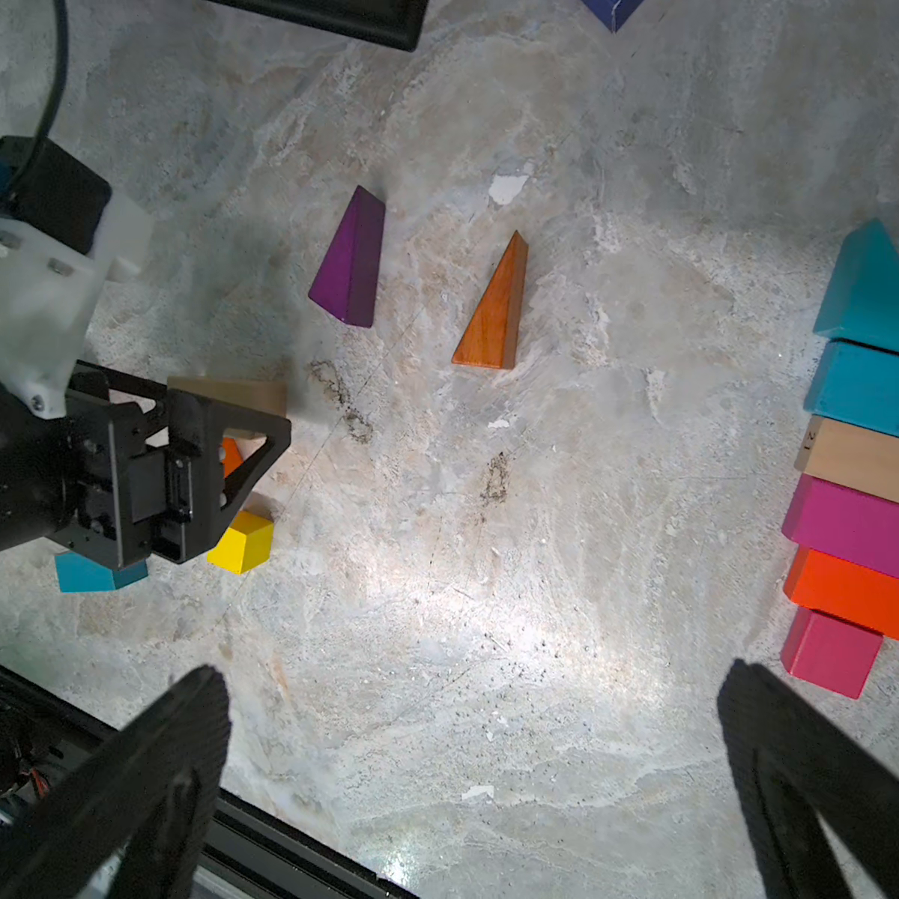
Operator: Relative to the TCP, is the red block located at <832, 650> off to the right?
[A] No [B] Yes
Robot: B
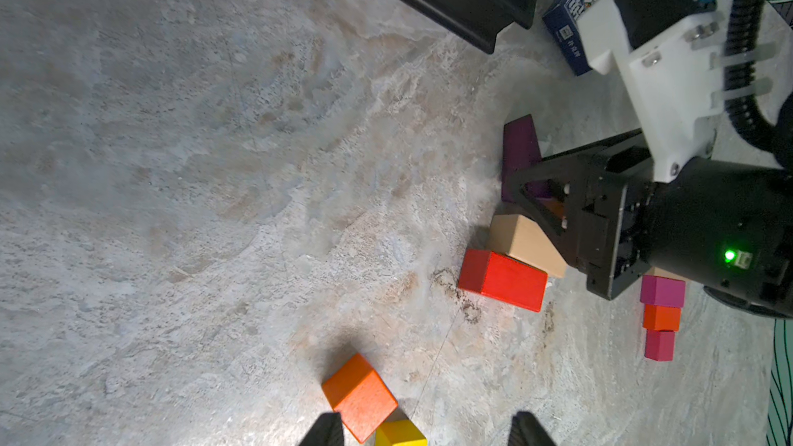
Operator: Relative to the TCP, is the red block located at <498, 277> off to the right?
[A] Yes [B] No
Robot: A
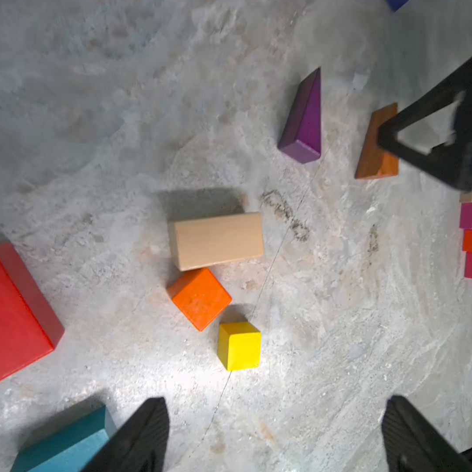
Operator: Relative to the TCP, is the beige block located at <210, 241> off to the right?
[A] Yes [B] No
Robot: B
